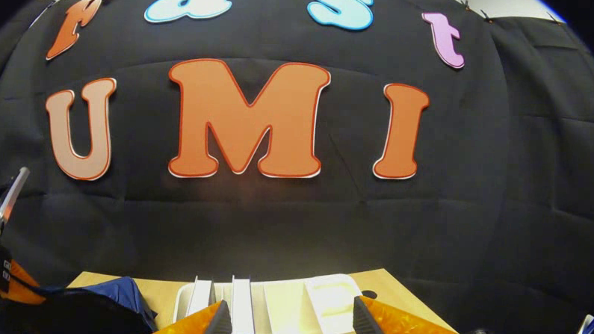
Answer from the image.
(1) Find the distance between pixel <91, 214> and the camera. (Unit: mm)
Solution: Somewhere near 466 millimetres.
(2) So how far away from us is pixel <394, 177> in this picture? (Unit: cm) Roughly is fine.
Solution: Approximately 63 centimetres.
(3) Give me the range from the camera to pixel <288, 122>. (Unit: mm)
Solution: It's roughly 526 millimetres from the lens.
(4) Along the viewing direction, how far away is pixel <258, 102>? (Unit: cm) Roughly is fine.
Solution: Around 50 centimetres.
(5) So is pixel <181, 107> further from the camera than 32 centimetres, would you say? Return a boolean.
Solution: true
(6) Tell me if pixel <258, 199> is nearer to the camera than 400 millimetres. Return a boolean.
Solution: false
